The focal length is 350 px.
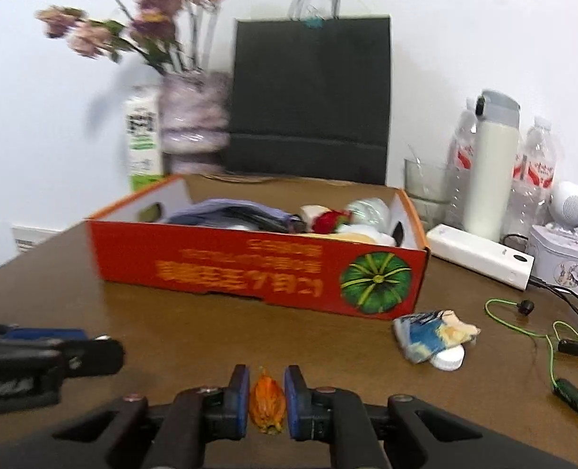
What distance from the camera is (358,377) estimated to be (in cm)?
23.3

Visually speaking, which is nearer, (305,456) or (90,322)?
(305,456)

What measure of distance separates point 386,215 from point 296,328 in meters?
0.218

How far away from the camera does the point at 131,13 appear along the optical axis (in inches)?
25.06

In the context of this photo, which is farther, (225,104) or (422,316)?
(225,104)

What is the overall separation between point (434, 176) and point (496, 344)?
0.307 meters

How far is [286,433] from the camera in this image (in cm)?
18.3

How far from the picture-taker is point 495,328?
11.49 inches

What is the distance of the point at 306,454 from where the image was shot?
6.70 inches

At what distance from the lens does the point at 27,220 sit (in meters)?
0.998

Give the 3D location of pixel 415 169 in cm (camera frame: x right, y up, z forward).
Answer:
(19.5, 10.5, 51.6)

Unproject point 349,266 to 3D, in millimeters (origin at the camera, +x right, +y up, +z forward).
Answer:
(50, -26, 285)

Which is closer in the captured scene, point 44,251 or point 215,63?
point 44,251

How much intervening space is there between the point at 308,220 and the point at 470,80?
400mm

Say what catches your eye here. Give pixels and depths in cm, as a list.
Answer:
- red box (261, 270): 30.3 cm

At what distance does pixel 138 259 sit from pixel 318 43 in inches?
16.10

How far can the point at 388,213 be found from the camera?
0.443 metres

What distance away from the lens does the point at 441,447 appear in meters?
0.058
